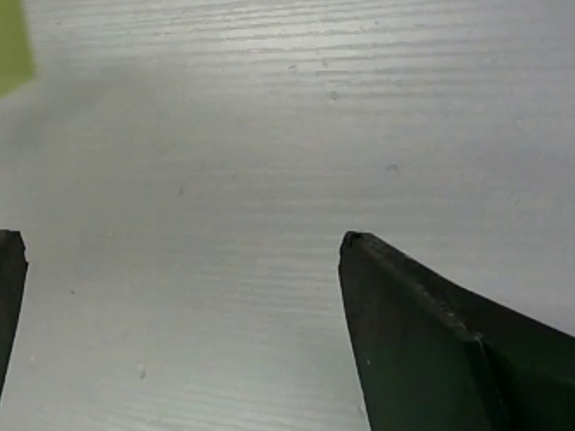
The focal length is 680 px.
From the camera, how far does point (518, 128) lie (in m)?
0.200

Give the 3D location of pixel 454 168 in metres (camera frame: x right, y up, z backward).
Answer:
(0.048, 0.014, -0.207)

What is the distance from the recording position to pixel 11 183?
0.271m

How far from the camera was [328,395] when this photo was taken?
0.728 feet

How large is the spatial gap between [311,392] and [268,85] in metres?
0.100

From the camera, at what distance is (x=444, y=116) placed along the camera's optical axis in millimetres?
207

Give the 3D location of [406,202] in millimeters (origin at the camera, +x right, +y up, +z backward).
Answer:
(35, 4, -212)

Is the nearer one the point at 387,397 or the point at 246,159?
the point at 387,397

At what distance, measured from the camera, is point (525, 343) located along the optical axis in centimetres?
9.0

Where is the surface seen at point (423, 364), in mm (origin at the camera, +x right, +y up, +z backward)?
(19, -21, -104)

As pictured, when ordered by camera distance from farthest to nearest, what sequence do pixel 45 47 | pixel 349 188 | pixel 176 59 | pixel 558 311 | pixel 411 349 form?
pixel 45 47
pixel 176 59
pixel 349 188
pixel 558 311
pixel 411 349

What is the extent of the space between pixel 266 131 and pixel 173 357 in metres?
0.086

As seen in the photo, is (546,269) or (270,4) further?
(270,4)

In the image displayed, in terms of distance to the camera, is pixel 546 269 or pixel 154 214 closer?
pixel 546 269

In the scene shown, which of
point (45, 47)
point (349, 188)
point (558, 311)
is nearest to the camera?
point (558, 311)

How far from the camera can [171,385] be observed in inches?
9.57

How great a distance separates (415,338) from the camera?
10.8cm

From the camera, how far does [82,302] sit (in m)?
0.257

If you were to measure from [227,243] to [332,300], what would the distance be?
0.040 metres

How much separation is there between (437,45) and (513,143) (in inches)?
1.42

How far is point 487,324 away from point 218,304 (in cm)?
14.9

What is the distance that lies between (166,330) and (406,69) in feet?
0.396

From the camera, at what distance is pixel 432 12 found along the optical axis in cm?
20.8
